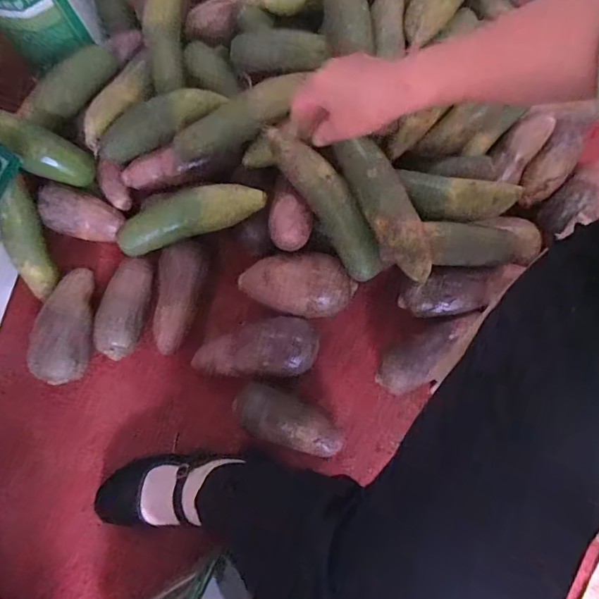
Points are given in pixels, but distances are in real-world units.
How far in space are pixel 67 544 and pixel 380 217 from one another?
60.3cm

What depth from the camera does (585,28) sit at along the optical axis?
12.00 inches

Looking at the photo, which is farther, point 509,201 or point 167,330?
point 167,330

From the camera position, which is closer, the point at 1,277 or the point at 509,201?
the point at 509,201

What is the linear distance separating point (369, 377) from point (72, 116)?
0.59m

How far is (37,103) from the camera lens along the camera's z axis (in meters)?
0.67

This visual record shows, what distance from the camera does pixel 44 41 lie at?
28.32 inches

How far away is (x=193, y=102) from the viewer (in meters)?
0.65

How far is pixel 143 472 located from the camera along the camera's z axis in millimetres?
610

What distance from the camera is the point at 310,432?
24.27 inches

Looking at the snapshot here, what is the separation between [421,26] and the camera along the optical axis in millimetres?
587

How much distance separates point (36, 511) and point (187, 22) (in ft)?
2.41

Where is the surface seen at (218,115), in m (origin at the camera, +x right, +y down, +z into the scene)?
(-0.110, -0.249, 0.626)

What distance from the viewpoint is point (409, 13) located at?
1.924 ft

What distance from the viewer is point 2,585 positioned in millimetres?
595

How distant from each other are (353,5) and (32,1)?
452 mm

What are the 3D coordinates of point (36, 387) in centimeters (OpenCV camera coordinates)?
(-39.7, 13.4, 69.9)

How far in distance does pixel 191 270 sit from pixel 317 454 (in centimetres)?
30.9

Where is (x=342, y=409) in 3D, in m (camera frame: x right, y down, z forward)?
(0.063, 0.158, 0.666)

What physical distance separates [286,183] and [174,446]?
1.323 feet
